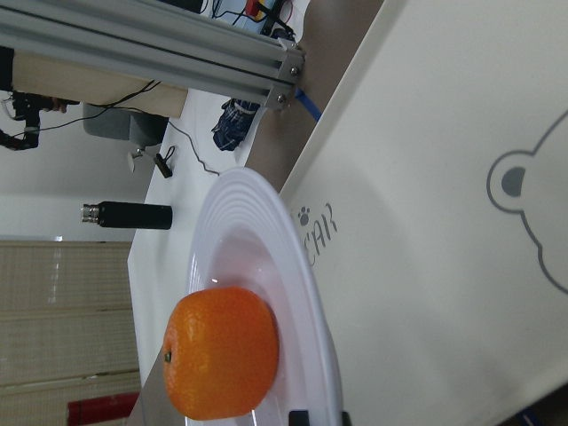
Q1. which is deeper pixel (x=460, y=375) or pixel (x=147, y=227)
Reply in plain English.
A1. Between pixel (x=460, y=375) and pixel (x=147, y=227), the more distant from the lens is pixel (x=147, y=227).

